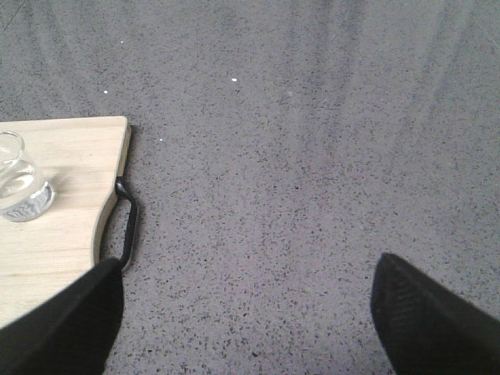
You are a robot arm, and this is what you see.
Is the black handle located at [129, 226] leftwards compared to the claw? Yes.
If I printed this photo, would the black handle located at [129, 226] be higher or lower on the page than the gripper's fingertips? Higher.
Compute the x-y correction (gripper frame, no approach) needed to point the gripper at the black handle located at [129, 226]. Left by 10.1 centimeters and down by 7.9 centimeters.
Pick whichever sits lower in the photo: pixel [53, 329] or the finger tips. Pixel [53, 329].
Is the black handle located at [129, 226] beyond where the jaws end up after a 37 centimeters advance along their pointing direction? No.
